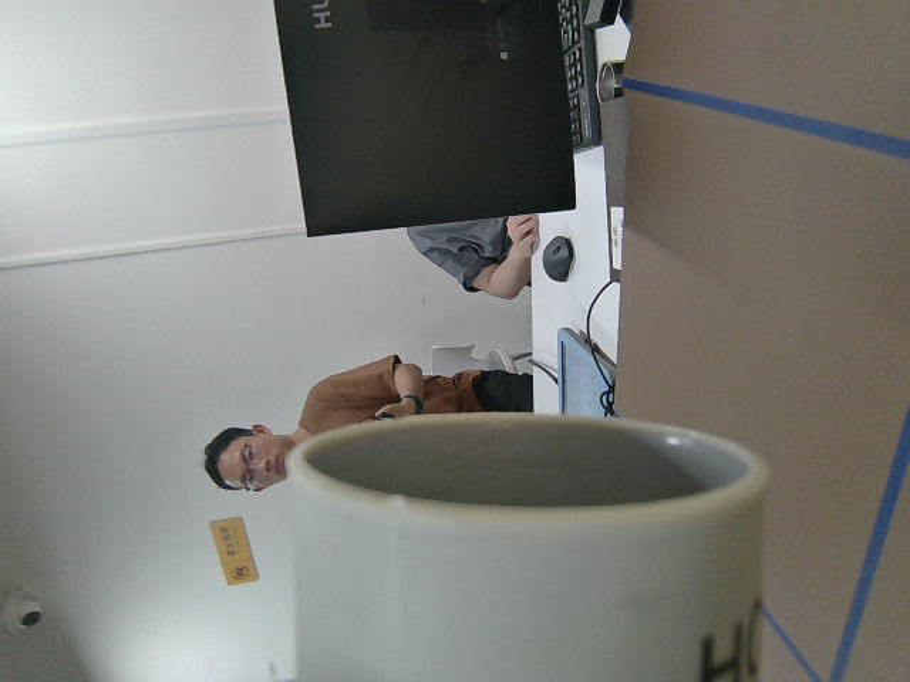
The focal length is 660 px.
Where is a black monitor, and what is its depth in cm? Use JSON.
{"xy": [428, 105], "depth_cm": 73.5}
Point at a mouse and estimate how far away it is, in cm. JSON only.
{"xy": [558, 256], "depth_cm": 123.5}
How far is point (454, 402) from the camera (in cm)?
202.9
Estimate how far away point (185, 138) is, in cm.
253.2
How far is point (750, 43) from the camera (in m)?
0.477
